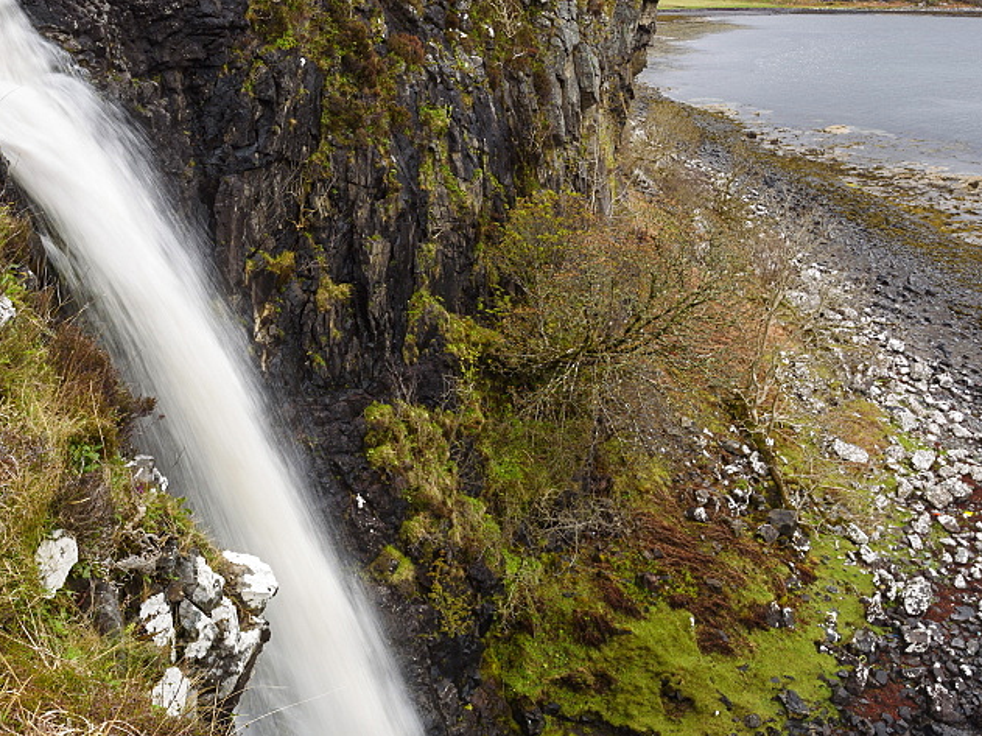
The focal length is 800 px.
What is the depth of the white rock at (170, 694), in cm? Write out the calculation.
Opposite edges: (180, 670), (154, 706)
Real size ≈ 32.8 cm
Apparent size = √((180 − 154)² + (706 − 670)²) = 44 px
Depth = focal length × real size / apparent size = 800 × 32.8 / 44 = 596.4 cm
